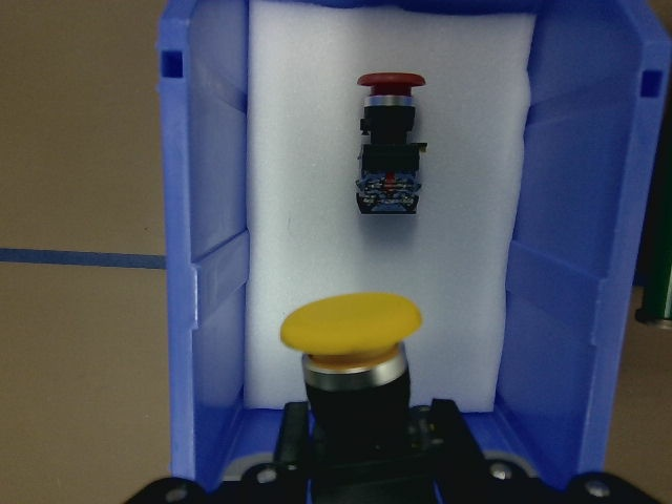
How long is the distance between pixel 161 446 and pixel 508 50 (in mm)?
368

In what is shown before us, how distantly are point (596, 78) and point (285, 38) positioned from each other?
0.172 meters

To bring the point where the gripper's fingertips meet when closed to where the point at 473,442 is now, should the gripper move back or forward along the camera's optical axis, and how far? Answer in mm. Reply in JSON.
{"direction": "back", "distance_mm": 39}

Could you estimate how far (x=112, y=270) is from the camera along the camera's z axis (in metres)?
0.349

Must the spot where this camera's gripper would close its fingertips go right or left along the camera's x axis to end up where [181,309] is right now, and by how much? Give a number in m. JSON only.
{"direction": "left", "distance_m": 0.081}

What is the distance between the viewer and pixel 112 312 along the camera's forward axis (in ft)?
1.162

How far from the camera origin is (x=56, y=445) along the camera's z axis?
1.219 feet

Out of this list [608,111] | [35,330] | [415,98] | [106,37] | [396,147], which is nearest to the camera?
[608,111]

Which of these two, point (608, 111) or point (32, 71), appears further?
point (32, 71)

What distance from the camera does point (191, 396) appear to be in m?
0.221

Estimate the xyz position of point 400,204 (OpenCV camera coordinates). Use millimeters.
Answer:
(36, -29, 281)

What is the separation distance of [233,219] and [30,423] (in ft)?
0.804

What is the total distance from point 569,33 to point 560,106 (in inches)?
1.44

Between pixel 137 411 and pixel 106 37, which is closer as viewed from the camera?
pixel 106 37

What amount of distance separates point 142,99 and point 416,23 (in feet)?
0.607

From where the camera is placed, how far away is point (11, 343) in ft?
1.175

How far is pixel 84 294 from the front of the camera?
0.352 m

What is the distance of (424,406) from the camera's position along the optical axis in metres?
0.147

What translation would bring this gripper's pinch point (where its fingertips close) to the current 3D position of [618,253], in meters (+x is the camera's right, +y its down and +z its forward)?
(0.106, -0.058, 0.046)

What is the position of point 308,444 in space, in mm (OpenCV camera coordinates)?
(-8, 51, 130)

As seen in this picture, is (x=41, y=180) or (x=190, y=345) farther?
(x=41, y=180)

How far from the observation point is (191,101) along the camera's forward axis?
0.661 ft

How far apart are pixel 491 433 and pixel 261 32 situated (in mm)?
289

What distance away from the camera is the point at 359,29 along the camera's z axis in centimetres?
29.1

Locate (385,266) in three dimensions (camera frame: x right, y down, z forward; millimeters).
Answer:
(31, 8, 317)

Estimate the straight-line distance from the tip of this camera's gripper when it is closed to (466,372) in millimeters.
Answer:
184

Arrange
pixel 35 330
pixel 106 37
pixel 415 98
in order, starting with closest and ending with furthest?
pixel 415 98, pixel 106 37, pixel 35 330
